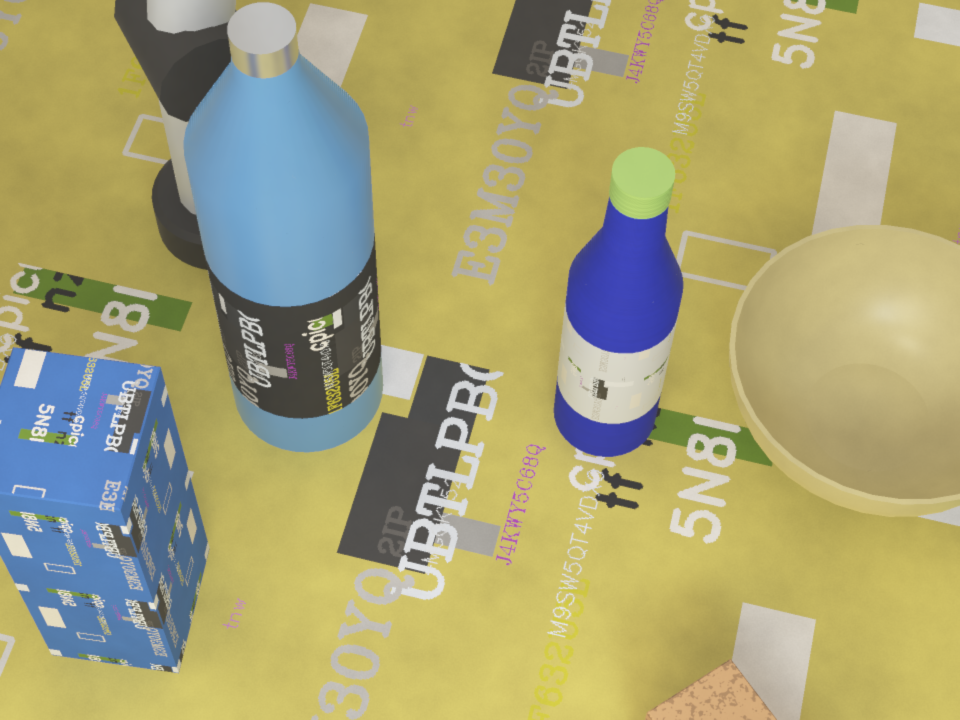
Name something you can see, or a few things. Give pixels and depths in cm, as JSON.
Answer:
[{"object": "bowl", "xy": [856, 367], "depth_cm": 103.4}, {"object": "box", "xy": [98, 509], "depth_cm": 76.5}]

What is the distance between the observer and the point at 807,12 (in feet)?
3.886

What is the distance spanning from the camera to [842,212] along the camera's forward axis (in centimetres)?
109.8

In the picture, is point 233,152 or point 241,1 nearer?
point 233,152

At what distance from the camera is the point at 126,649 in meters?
0.911

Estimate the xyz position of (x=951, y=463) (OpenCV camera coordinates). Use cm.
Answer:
(27.0, 5.9, 99.4)

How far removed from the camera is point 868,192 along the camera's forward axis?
1107 millimetres

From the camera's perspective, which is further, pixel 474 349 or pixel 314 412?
pixel 474 349

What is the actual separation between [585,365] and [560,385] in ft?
0.165

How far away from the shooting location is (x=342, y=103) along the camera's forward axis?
811 mm

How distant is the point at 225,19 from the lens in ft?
2.991

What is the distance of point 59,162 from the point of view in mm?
1107

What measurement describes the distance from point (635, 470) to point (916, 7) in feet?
1.361

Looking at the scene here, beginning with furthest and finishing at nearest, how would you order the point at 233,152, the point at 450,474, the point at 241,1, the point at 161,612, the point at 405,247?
1. the point at 241,1
2. the point at 405,247
3. the point at 450,474
4. the point at 161,612
5. the point at 233,152

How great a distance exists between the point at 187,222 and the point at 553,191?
23.1 cm

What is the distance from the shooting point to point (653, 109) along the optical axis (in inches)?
44.81

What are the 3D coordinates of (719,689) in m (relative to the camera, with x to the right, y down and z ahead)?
(0.119, 0.163, 0.861)
